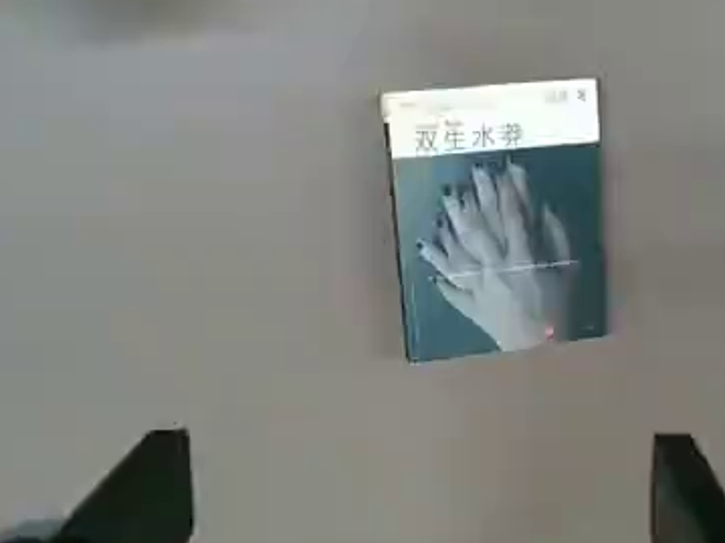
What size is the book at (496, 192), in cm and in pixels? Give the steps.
Real size ≈ 21.0 cm
Edges: (489, 85), (508, 351)
Size in pixels = √((508 - 489)² + (351 - 85)²) = 267 px
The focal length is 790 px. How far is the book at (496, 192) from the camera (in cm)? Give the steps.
Depth = focal length · real size / size in pixels = 790 · 21.0 / 267 = 62.1 cm
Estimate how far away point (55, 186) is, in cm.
64.5
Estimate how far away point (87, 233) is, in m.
0.650
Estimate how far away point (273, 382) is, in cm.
66.6
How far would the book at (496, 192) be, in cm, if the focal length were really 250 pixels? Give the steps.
Depth = focal length · real size / size in pixels = 250 · 21.0 / 267 = 19.7 cm
